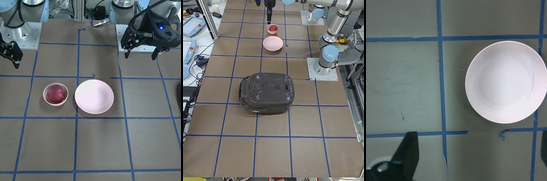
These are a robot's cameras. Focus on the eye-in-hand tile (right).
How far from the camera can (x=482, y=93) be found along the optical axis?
1.622 ft

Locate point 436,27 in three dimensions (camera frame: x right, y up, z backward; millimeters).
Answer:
(-45, 143, -464)

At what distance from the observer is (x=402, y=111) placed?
511 mm

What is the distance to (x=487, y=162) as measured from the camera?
55.0 centimetres

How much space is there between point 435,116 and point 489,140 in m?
0.153

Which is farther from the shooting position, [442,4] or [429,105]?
[429,105]

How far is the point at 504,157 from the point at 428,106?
24.5cm

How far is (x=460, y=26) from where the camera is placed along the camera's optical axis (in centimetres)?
46.4

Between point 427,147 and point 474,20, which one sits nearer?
point 474,20

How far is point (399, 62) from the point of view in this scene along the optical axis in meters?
0.482

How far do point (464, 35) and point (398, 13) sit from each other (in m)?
0.154

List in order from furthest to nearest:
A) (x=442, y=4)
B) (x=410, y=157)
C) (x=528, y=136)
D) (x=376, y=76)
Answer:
(x=528, y=136) > (x=376, y=76) > (x=442, y=4) > (x=410, y=157)

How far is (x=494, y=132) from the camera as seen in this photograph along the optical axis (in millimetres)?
528

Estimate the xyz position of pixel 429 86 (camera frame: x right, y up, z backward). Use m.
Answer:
(-0.065, 0.010, -0.497)

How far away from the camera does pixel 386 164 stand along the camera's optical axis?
4.07 inches

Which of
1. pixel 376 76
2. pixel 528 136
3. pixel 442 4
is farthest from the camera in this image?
pixel 528 136

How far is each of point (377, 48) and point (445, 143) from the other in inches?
11.25

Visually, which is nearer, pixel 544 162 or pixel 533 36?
pixel 544 162

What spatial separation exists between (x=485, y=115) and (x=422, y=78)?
0.174 metres

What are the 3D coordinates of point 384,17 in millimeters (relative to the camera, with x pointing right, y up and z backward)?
(-160, 162, -457)

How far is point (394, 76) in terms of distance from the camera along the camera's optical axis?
0.490 m

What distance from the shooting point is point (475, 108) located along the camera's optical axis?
482 millimetres

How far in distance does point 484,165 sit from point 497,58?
288mm
